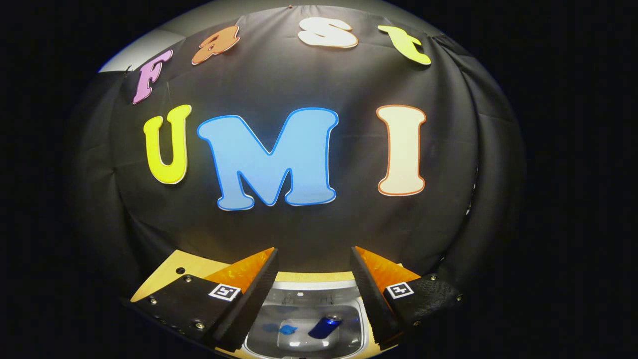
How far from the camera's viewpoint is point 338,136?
0.39 m

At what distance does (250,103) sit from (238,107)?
0.106ft

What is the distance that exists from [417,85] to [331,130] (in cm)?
36.1

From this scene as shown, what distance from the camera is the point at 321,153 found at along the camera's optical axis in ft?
1.30

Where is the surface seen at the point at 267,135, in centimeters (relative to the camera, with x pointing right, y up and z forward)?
(-12.4, 12.1, 36.8)

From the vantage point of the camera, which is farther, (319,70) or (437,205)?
(437,205)

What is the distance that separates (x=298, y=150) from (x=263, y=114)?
5.45 inches

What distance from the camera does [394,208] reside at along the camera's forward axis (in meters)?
0.47

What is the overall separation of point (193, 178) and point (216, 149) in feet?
0.44

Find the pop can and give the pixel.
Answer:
(324, 327)

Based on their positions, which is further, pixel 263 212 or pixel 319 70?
pixel 263 212

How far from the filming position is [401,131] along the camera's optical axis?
1.326 ft

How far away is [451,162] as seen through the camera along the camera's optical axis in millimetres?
428

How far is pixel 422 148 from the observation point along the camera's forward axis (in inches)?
16.60

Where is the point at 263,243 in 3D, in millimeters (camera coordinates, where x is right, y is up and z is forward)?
(-181, -239, 471)

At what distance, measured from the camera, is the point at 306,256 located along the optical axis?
50.8cm

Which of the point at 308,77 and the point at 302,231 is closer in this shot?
the point at 308,77

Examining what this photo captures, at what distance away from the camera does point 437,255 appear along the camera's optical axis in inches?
19.99
